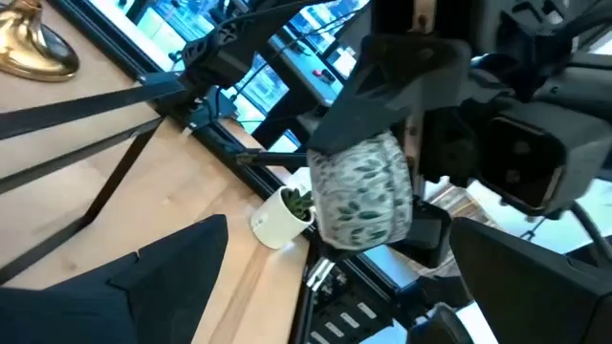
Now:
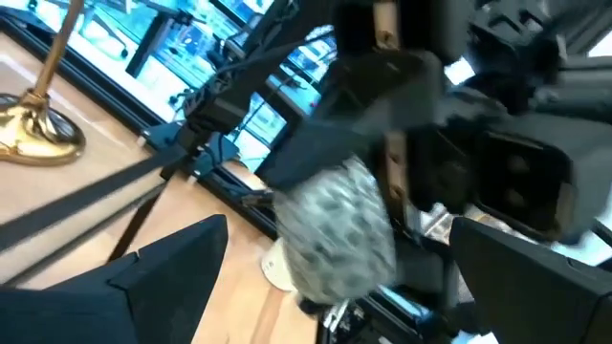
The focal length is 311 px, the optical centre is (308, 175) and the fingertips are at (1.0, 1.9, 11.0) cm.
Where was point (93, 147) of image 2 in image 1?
[86, 72]
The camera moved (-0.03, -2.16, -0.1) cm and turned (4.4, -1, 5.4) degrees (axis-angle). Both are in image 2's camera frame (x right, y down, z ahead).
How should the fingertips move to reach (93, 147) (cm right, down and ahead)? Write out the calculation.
Match in image 1: (86, 72)
Lens distortion: small
With the camera's turn undone = (86, 72) rotated by (-4.4, 1, -5.4) degrees = (91, 119)
Disparity in y = 119 - 147 = -28 px
Pixels from centre = 119 - 175 = -56 px
Depth = (focal length × move down - pixels from centre × move ahead) / disparity = (311 × (-2.16) - (-56) × (-0.1)) / (-28) = (-671.76 - 5.6) / (-28) = -677.36 / (-28) = 24.2 cm
Right of the camera ≈ -17.0 cm
Down from the camera ≈ -2.2 cm
From the fingertips = (right, down, depth) - fingertips = (-17.0, -2.2, 24.2) - (1.0, 1.9, 11.0) = (-18.0, -4.1, 13.2) cm
Between the fingers? no
